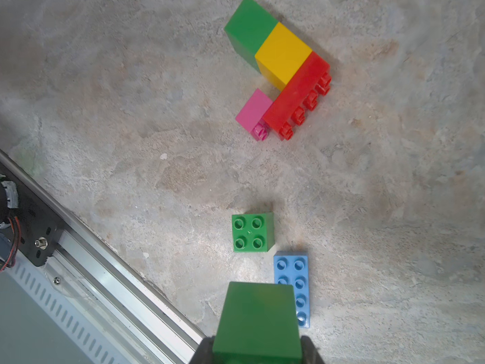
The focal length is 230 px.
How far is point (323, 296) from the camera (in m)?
0.227
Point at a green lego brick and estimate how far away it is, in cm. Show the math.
Location: (251, 226)
Edges: (252, 214), (254, 251)
Size in the image = sqrt((254 - 252)^2 + (251 - 214)^2) = 37 px
Physical size ≈ 3.2 cm
Distance from the camera = focal length * physical size / size in the image = 230 * 3.2 / 37 = 19.9 cm
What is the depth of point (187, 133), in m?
0.259
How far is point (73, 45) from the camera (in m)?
0.297
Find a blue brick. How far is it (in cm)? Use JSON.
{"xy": [290, 262], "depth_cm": 21.6}
